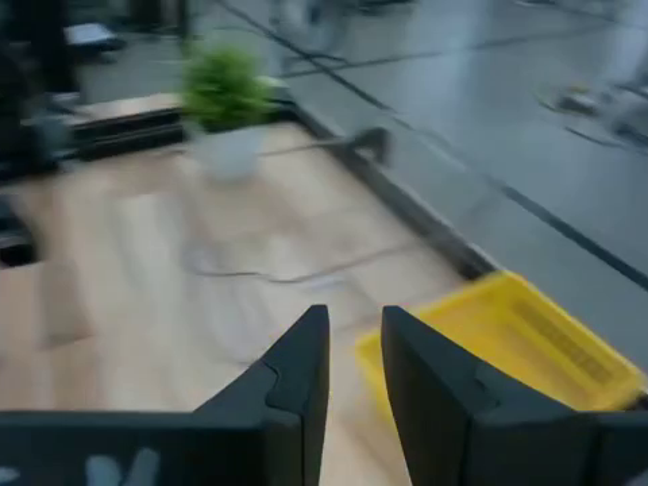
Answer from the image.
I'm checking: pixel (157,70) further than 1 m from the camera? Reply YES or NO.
YES
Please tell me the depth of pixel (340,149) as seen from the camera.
0.57 m
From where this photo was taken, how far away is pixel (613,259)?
1.74 m
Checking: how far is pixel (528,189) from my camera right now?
2.08 m
